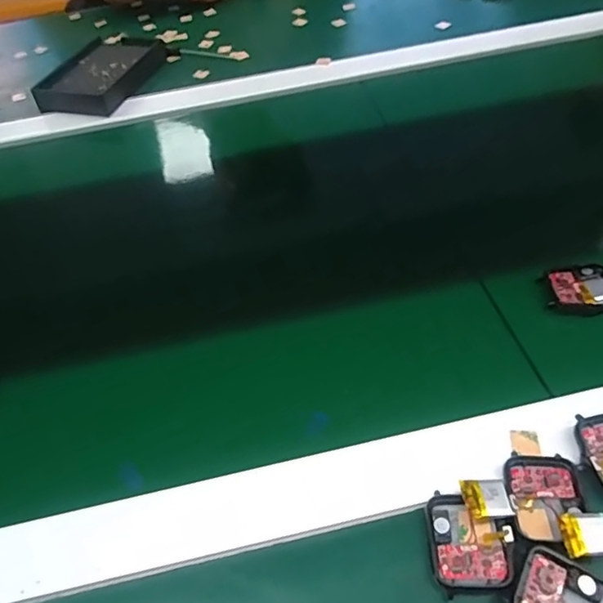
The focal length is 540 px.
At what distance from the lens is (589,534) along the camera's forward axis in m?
0.25

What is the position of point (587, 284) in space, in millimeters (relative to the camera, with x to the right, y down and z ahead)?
(191, -11, 363)

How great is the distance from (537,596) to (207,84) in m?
0.54

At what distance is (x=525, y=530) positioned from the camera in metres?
0.27

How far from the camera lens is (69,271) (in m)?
1.05

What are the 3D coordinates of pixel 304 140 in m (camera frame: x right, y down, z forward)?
(0.006, -0.348, 1.175)

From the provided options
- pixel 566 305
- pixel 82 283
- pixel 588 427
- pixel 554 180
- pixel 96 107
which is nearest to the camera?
pixel 588 427

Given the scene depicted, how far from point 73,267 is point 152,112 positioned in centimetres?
57.7

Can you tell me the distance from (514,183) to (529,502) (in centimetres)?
109.7

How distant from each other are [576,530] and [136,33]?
0.74 m

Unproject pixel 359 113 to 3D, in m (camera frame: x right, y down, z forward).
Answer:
(0.127, -0.406, 1.179)

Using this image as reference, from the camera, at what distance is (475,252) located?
1.11m

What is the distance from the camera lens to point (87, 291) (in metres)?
1.06

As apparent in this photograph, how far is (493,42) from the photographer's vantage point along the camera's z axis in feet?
1.96

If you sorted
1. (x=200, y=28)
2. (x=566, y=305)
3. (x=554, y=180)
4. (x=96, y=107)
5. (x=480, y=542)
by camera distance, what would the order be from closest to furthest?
1. (x=480, y=542)
2. (x=566, y=305)
3. (x=96, y=107)
4. (x=200, y=28)
5. (x=554, y=180)

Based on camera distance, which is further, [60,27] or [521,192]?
[521,192]

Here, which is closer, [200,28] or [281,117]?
[200,28]

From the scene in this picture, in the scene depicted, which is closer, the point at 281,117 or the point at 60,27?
the point at 60,27

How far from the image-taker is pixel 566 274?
0.37 m

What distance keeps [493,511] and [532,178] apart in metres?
1.12

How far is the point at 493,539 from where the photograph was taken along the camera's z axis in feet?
0.85

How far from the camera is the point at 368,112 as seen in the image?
1179 mm

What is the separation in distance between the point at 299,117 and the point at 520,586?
1.06 m
